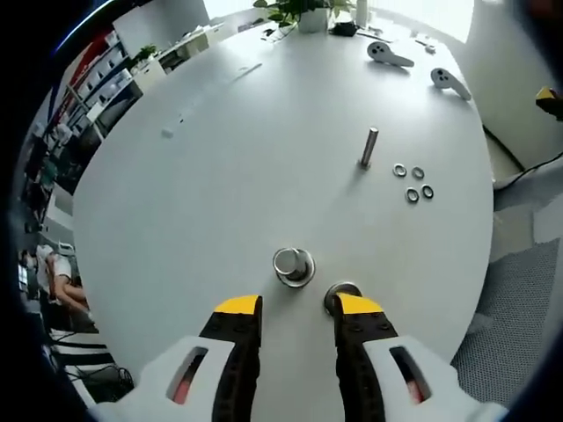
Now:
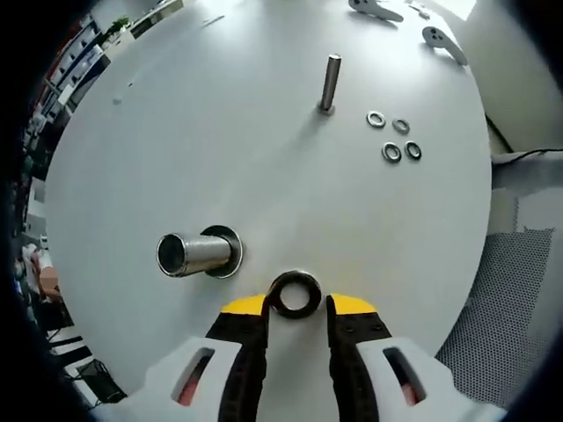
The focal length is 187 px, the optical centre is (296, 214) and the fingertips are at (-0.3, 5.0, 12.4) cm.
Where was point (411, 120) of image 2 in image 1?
[424, 167]
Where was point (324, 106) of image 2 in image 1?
[363, 163]
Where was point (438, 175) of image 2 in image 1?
[447, 209]
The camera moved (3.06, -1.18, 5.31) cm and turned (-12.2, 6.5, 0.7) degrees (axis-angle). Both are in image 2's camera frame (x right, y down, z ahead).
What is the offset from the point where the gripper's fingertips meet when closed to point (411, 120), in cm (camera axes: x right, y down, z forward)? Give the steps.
In image 1: (424, 167)
Lens distortion: too large to triangulate
Depth by eye ≈ 14.4 cm
Right of the camera ≈ 11.5 cm
Down from the camera ≈ -9.4 cm
Offset = (right, down, depth) − fingertips = (11.5, -9.4, 14.4) − (-0.3, 5.0, 12.4) = (11.8, -14.4, 2.0) cm
Is that point where the fingertips would close? no
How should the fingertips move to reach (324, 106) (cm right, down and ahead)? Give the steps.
In image 1: (363, 163)
Lens distortion: too large to triangulate
Depth by eye ≈ 13.6 cm
Right of the camera ≈ 2.3 cm
Down from the camera ≈ -9.0 cm
Offset = (right, down, depth) − fingertips = (2.3, -9.0, 13.6) − (-0.3, 5.0, 12.4) = (2.6, -14.0, 1.2) cm
Is that point where the fingertips would close? no
